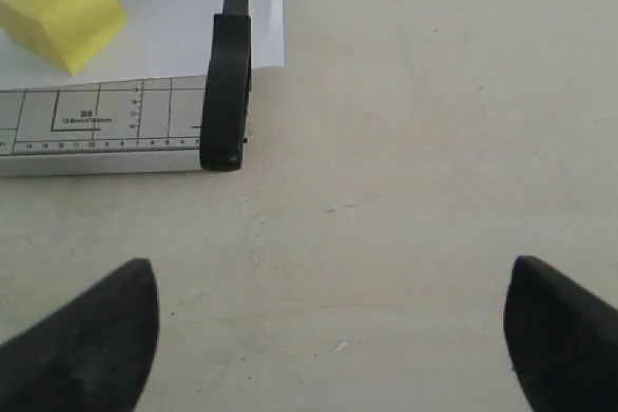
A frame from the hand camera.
Q1. Before grasping, the arm should get the yellow cube located at x=61, y=11 into the image centre. Should the camera yaw left or right?
a: left
b: right
A1. a

Q2. Is a left pan the correct fix for the paper located at x=162, y=40 being off-centre?
a: yes
b: no
A2. a

Q3. Suppose a fan blew on the paper located at x=162, y=40 from the side that faces away from the centre of the picture. Which way would it get pushed, right or left?
a: right
b: left
A3. a

